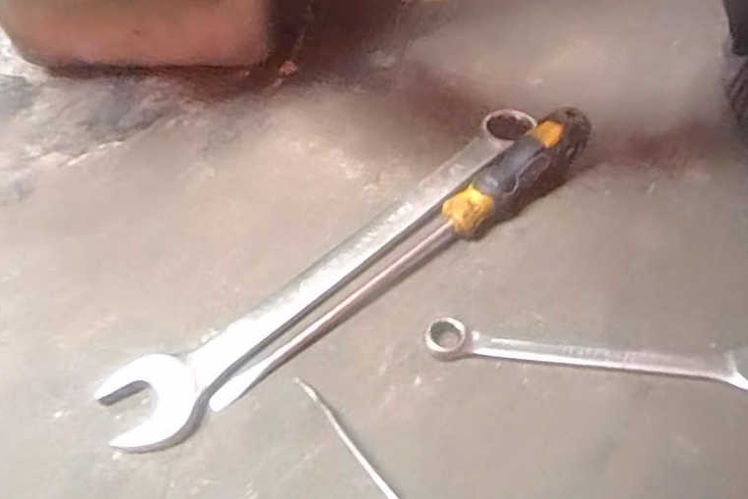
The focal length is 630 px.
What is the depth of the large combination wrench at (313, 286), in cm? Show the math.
Edge pixels: (113, 403), (529, 114)
True size across the view ≈ 26.9 cm
Size in pixels = √((529 - 113)² + (403 - 114)²) = 507 px
Distance from the camera = focal length · true size / size in pixels = 630 · 26.9 / 507 = 33.4 cm
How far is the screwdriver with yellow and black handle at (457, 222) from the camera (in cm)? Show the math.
Edge pixels: (215, 411), (583, 111)
True size across the view ≈ 24.6 cm
Size in pixels = √((583 - 215)² + (411 - 111)²) = 475 px
Distance from the camera = focal length · true size / size in pixels = 630 · 24.6 / 475 = 32.6 cm
